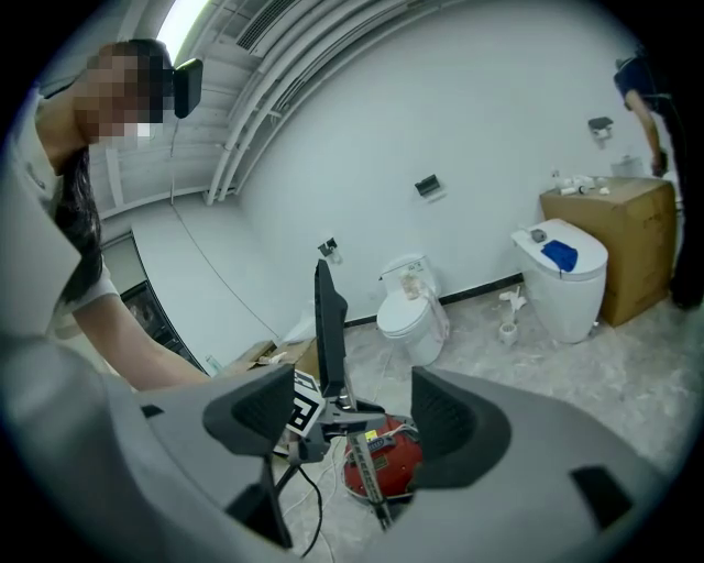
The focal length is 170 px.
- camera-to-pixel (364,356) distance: 1.44 m
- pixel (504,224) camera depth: 0.99 m
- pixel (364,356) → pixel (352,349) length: 0.25 m
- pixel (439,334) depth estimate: 1.02 m
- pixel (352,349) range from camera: 1.67 m
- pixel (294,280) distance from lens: 2.25 m
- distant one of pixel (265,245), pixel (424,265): Pixel (265,245)
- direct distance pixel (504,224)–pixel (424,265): 0.75 m
